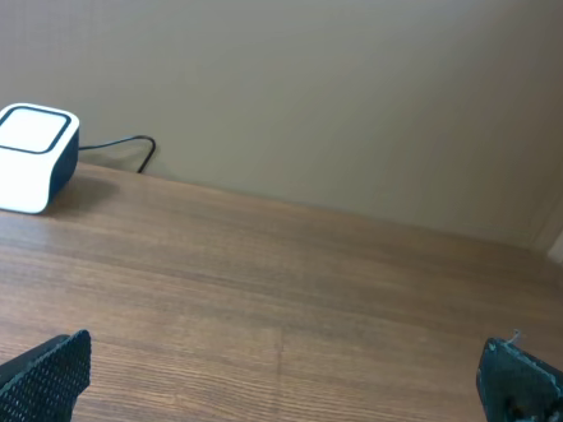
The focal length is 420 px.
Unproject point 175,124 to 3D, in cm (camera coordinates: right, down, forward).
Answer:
(-15.2, -12.5, 59.3)

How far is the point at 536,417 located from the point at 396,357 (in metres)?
0.333

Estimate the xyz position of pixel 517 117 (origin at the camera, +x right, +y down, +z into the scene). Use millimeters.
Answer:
(351, -139, 611)

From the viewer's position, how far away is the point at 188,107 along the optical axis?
58.3 centimetres

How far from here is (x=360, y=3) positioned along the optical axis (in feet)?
1.751

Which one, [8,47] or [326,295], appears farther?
[8,47]

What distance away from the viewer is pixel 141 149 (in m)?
0.607

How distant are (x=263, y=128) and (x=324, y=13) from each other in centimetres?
17.3

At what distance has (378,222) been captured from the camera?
0.657 m

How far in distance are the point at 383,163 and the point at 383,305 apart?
252 mm

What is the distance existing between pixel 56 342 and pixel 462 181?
660 millimetres

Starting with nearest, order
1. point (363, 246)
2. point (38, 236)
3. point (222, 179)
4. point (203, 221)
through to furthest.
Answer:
1. point (38, 236)
2. point (203, 221)
3. point (363, 246)
4. point (222, 179)

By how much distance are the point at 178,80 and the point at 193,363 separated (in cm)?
39.1

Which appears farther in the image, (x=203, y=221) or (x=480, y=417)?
(x=203, y=221)

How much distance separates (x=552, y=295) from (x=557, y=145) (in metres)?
0.230

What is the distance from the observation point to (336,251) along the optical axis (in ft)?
1.775

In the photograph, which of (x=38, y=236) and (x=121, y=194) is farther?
(x=121, y=194)

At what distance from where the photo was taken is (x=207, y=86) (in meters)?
0.571

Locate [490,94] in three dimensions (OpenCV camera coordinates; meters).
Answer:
(0.302, -0.168, 0.594)

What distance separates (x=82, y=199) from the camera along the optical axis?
1.683 feet

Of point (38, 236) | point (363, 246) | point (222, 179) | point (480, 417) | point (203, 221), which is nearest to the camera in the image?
point (480, 417)

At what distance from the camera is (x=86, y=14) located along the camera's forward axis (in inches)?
20.66

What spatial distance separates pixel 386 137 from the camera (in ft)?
2.016
